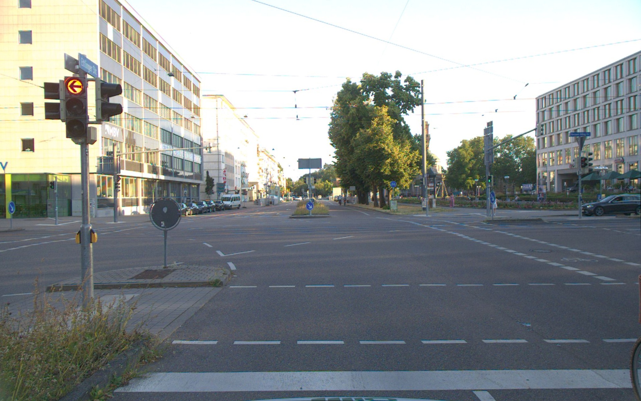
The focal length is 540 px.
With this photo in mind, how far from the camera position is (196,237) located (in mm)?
21618

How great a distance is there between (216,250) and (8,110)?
46.2 meters

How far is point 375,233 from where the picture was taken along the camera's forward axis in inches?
852

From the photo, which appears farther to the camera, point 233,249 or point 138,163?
point 138,163

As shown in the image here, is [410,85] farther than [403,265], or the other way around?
[410,85]

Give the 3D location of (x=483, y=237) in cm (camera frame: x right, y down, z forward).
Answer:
(573, 137, 1953)

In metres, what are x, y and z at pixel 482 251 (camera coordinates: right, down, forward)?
(4.52, 1.47, 15.51)

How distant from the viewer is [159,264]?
13.4m

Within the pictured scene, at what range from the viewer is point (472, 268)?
479 inches

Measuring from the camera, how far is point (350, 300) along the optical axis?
332 inches

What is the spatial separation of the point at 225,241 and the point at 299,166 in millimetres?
27459

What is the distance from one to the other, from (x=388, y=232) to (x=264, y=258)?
8949 mm

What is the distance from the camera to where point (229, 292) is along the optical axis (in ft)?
30.3

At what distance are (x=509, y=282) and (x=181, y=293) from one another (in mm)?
6025

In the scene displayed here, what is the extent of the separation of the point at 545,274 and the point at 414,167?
4970 centimetres

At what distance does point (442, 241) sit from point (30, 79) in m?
49.4

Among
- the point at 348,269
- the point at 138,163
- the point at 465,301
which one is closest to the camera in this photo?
the point at 465,301

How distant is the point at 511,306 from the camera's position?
311 inches

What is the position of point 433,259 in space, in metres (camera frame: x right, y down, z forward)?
(2.78, 1.53, 13.94)

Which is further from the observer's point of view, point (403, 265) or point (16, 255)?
point (16, 255)

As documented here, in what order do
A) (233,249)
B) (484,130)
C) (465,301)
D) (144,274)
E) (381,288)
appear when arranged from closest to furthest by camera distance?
(465,301) → (381,288) → (144,274) → (233,249) → (484,130)

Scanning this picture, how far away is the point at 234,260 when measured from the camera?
548 inches

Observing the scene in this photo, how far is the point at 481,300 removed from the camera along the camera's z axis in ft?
28.0
